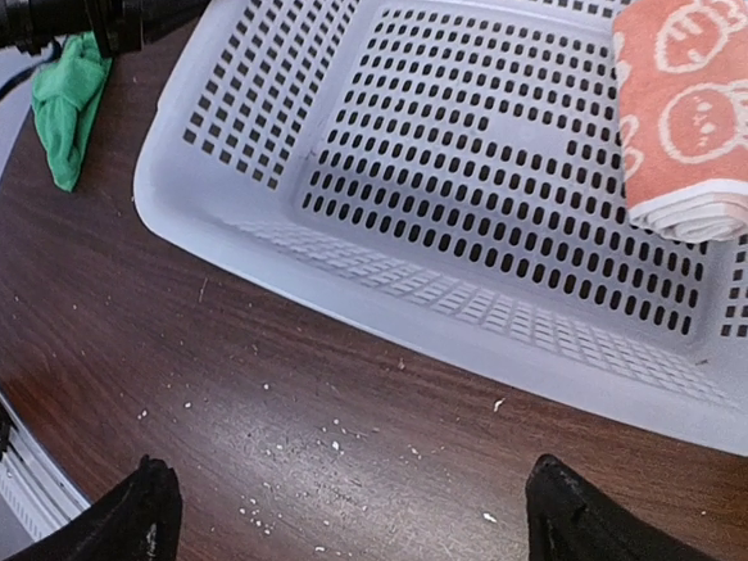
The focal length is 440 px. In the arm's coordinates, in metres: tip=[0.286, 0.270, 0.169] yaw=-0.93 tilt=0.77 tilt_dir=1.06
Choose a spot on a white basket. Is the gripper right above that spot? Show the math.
White basket: pixel (381, 141)
Where the gripper would land: (451, 418)
Offset right in the picture: about -0.031 m
Offset up in the picture: about 0.177 m
Picture right, in the arm's axes = (cos(yaw), sin(yaw)) = (cos(-0.93), sin(-0.93)) = (0.598, -0.802)
Picture up, in the arm's axes = (-sin(yaw), cos(yaw)) = (0.802, 0.598)
Move = offset right * picture right + offset up * picture up = -0.031 * (0.598, -0.802) + 0.177 * (0.802, 0.598) = (0.123, 0.131) m
Goal = tip + move = (0.286, 0.270) + (0.123, 0.131) = (0.409, 0.401) m
Length of the move = sqrt(0.123^2 + 0.131^2) = 0.180 m
Lined up (within 0.02 m)? 0.180 >= 0.02, so no
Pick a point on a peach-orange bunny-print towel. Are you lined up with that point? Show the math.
Peach-orange bunny-print towel: pixel (680, 40)
Where the gripper would land: (451, 418)
Offset right in the picture: about 0.157 m
Offset up in the picture: about 0.177 m
Picture right, in the arm's axes = (cos(yaw), sin(yaw)) = (cos(-0.93), sin(-0.93)) = (0.598, -0.802)
Picture up, in the arm's axes = (-sin(yaw), cos(yaw)) = (0.802, 0.598)
Move = offset right * picture right + offset up * picture up = 0.157 * (0.598, -0.802) + 0.177 * (0.802, 0.598) = (0.236, -0.020) m
Goal = tip + move = (0.286, 0.270) + (0.236, -0.020) = (0.522, 0.250) m
Length of the move = sqrt(0.236^2 + (-0.020)^2) = 0.237 m
Lined up (within 0.02 m)? 0.237 >= 0.02, so no
